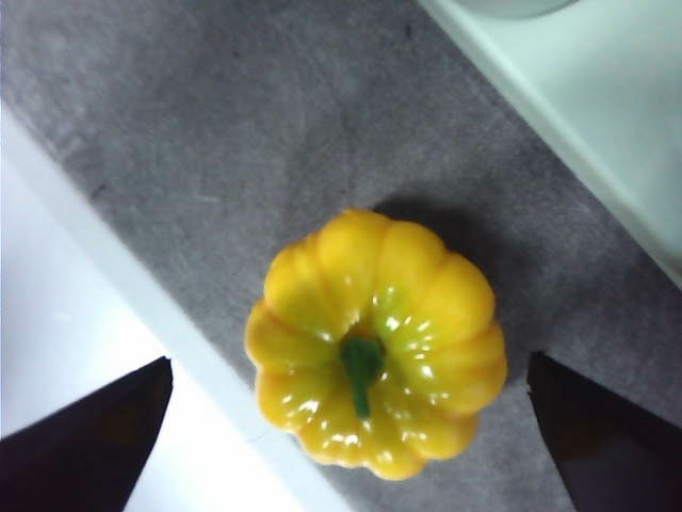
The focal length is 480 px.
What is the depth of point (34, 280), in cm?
21.5
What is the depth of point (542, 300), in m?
0.17
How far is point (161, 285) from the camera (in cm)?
20.1
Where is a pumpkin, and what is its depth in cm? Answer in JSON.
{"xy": [373, 341], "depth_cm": 13.4}
